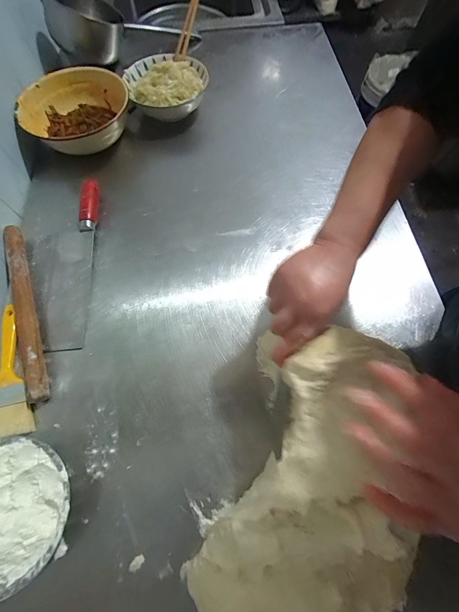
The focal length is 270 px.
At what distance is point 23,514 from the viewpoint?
313mm

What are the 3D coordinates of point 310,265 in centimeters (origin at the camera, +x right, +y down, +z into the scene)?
(8.0, -4.0, 27.1)

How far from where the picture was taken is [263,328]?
42.0cm

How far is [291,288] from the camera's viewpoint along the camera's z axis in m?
0.269

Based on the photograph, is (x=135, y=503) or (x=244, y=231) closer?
(x=135, y=503)

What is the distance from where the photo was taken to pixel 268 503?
254 mm

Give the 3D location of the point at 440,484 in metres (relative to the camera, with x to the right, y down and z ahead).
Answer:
(0.125, 0.106, 0.163)

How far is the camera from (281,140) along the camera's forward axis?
0.592 meters

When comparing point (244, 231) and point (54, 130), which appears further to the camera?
point (54, 130)

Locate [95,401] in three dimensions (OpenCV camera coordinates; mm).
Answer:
(-189, 134, 387)

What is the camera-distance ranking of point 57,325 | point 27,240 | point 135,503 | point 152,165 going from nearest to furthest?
point 135,503, point 57,325, point 27,240, point 152,165

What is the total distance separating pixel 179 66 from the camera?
56.7 centimetres

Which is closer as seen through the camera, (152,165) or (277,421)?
(277,421)

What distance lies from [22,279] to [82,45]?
609mm

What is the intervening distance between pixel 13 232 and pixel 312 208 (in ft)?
1.719

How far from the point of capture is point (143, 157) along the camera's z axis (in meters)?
0.567

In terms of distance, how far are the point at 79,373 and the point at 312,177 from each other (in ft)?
1.768

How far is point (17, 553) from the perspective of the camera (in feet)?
0.968

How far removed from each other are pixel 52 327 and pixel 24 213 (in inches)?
9.18

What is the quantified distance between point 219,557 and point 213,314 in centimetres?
28.9

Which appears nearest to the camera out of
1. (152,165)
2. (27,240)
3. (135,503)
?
(135,503)

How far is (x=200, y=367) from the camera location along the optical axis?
40.1 centimetres

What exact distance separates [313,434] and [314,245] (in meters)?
0.189
